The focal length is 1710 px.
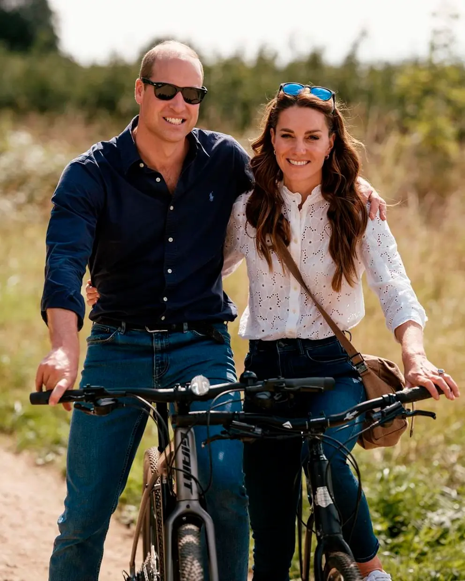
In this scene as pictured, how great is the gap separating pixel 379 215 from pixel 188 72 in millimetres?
1049

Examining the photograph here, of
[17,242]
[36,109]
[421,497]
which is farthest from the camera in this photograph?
[36,109]

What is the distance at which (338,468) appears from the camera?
662cm

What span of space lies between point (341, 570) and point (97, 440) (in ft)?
6.39

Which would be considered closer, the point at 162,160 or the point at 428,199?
the point at 162,160

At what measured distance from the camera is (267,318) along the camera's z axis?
751 centimetres

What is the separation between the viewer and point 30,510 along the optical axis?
1186cm

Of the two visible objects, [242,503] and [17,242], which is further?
[17,242]

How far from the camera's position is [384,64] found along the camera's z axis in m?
35.1

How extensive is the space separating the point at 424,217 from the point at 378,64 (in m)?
12.5

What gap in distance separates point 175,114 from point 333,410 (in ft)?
4.97

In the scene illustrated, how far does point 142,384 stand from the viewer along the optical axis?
726cm

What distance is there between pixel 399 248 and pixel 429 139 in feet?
23.9

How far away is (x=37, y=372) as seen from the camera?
5770 millimetres

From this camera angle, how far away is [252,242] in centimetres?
765

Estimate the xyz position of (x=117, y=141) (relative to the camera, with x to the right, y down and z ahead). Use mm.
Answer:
(-517, -672, 7707)

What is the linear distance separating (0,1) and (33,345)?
208 ft

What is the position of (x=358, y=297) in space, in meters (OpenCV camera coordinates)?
(0.56, 0.03, 7.61)

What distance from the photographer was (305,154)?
732 centimetres

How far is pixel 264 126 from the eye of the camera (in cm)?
784

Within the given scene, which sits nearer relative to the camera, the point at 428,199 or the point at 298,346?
the point at 298,346

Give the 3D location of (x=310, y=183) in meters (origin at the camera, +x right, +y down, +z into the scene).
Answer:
(0.35, -0.47, 7.59)

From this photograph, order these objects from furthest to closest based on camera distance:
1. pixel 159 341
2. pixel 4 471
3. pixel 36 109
1. pixel 36 109
2. pixel 4 471
3. pixel 159 341
